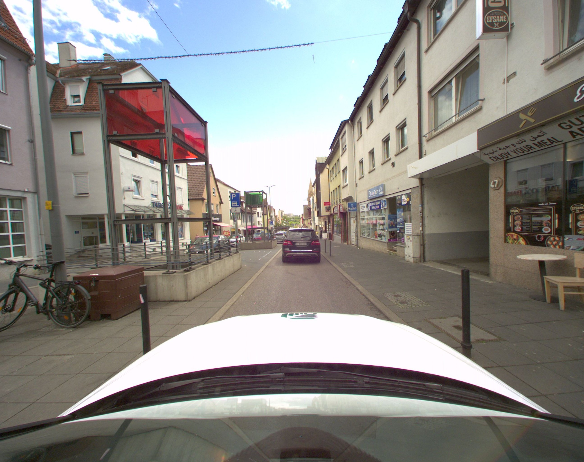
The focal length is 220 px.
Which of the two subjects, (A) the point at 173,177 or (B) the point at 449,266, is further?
(B) the point at 449,266

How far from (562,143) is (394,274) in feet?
14.6

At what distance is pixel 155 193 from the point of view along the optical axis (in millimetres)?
19356

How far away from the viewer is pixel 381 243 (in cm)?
1228

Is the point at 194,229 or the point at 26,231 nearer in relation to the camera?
the point at 26,231

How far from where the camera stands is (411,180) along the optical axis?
884 cm

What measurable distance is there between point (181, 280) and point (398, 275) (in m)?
6.04

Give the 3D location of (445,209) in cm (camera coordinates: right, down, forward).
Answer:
(553, -75, 808)

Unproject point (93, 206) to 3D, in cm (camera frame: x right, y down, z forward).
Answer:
(-1438, -164, 1553)

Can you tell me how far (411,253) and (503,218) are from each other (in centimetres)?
363

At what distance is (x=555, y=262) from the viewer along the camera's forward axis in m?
4.04

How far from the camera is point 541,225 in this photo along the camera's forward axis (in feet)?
13.9

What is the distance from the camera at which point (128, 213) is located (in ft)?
52.8

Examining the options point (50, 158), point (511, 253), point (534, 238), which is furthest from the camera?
point (511, 253)

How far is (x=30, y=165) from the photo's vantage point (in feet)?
33.7

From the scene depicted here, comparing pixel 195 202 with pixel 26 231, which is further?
pixel 195 202

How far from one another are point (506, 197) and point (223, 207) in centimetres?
3978

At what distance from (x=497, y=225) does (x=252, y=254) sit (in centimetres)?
1265

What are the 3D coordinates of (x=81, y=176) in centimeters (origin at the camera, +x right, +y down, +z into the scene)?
(-1530, -370, 1558)

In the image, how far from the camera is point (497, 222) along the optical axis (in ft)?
16.9

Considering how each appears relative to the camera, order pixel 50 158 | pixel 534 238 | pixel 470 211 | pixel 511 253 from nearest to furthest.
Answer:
pixel 50 158
pixel 534 238
pixel 511 253
pixel 470 211

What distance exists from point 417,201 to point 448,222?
1.28m

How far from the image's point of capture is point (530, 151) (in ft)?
14.3
